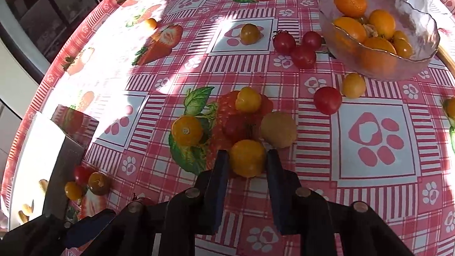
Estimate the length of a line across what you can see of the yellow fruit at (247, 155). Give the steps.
Actual size ≈ 2.5 cm
Edges: (247, 139), (247, 177)
Size in the image = 177 − 139 = 38 px
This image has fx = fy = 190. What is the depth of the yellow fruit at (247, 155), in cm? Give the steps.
Distance = focal length × actual size ÷ size in the image = 190 × 2.5 ÷ 38 = 12.5 cm
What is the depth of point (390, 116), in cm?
12.5
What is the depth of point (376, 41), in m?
0.125
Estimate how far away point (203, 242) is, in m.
0.105
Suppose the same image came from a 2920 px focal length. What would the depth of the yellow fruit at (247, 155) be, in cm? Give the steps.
Distance = focal length × actual size ÷ size in the image = 2920 × 2.5 ÷ 38 = 192.1 cm
